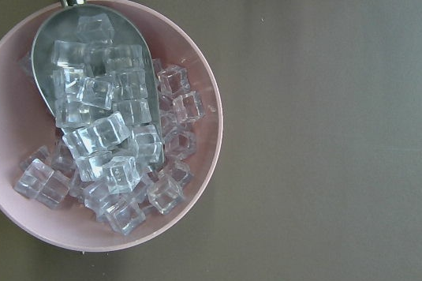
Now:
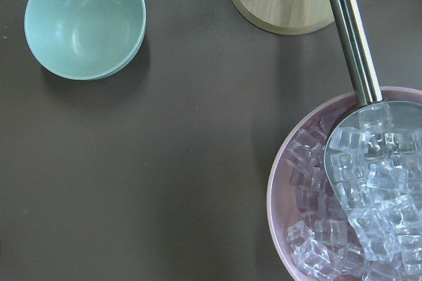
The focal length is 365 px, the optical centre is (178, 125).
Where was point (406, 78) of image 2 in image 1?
[184, 10]
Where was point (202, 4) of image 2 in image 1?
out of view
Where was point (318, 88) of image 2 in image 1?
hidden
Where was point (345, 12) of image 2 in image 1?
out of view
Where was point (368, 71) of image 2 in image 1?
out of view
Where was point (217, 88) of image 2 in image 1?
out of view
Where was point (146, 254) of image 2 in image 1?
out of view
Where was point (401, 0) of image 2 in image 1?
out of view
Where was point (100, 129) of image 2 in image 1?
out of view
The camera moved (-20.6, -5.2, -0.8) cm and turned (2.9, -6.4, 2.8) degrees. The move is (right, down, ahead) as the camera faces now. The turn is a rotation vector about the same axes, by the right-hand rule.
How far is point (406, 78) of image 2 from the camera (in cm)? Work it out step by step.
Same point in image 1: (184, 10)
Lens distortion: small
Corrected for the turn = (184, 10) rotated by (-2.9, 6.4, -2.8) degrees = (219, 28)
Disparity in x = 219 - 406 = -187 px
Pixels from centre = 219 - 178 = 41 px
Depth = (focal length * move right - pixels from centre * move ahead) / disparity = (365 * (-20.6) - 41 * (-0.8)) / (-187) = (-7519 - (-32.8)) / (-187) = -7486.2 / (-187) = 40.0 cm
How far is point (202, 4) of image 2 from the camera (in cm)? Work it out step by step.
Same point in image 1: out of view, so can't triangulate
Depth by eye: about 43.4 cm
